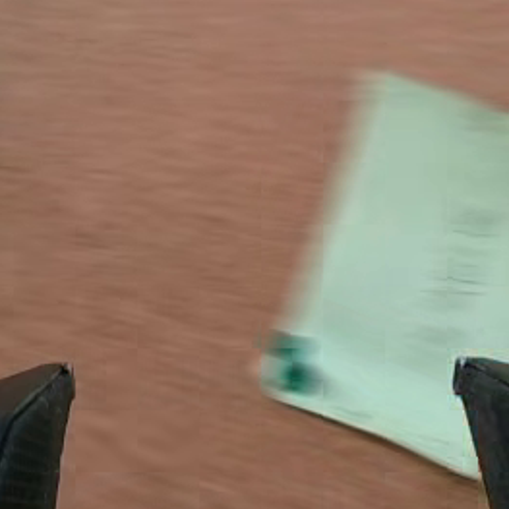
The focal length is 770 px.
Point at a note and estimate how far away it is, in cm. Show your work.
Location: (463, 269)
Endpoints: (377, 435), (507, 110)
Apparent span = √((507 - 377)² + (435 - 110)²) = 350 px
Real span ≈ 7.1 cm
Distance from the camera = focal length · real span / apparent span = 770 · 7.1 / 350 = 15.6 cm
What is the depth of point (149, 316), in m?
0.180
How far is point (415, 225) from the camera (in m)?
0.166
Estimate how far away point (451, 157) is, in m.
0.159
